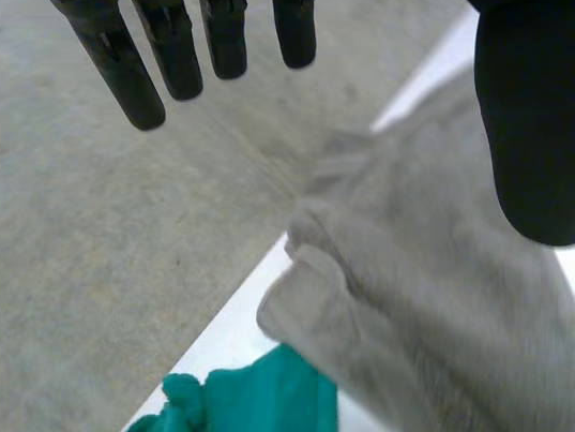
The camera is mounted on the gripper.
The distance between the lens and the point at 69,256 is 0.596 m.
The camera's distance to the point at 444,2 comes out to 0.833 m.
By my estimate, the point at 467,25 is 0.780 m from the camera.
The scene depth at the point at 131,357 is 0.628 m.
